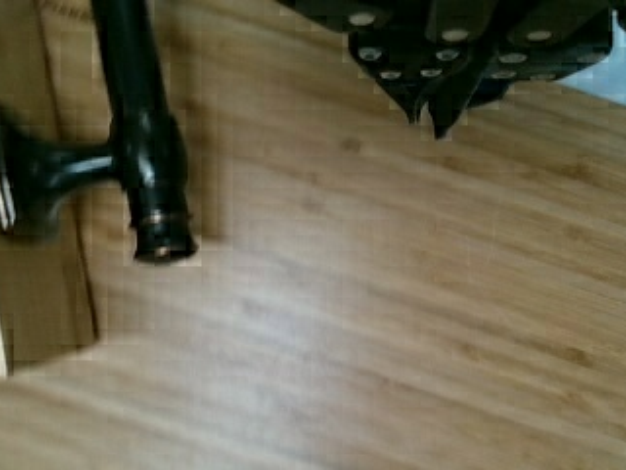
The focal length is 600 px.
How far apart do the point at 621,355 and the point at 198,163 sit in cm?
23.2

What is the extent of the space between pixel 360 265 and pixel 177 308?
9.3 centimetres

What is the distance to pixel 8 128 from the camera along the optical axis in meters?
0.213

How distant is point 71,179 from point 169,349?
0.347 ft

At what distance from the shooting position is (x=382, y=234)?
30.2 cm

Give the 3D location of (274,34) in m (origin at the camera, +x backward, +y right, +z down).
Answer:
(-0.305, -0.019, -0.102)

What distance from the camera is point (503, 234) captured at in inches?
12.04

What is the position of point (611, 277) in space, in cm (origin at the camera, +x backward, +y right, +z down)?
(-30.6, 15.1, 2.1)

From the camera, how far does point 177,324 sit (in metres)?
0.295

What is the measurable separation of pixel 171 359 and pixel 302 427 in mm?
72

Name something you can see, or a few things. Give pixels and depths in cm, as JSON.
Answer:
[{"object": "handle", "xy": [137, 126], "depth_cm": 22.6}]

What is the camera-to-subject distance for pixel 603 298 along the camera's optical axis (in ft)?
1.002

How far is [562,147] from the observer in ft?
1.019

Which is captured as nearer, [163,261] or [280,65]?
[163,261]

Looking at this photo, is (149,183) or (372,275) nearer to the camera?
(149,183)

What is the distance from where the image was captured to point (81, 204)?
0.296 metres

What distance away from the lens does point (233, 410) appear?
0.293 meters
